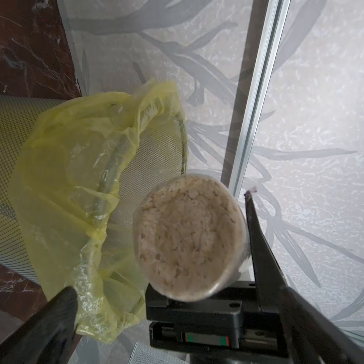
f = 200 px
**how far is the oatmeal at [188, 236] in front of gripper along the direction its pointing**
0.021 metres

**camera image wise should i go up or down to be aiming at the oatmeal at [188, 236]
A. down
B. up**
B.

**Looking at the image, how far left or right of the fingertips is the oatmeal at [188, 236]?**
0.005 metres to the right

